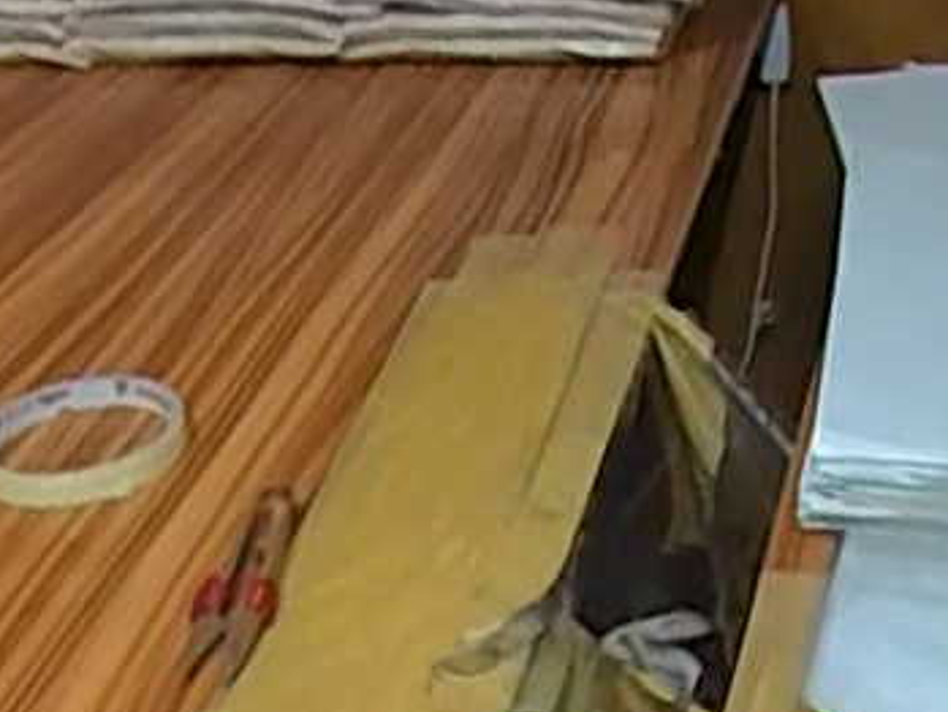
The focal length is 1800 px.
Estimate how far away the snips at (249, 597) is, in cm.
62.0
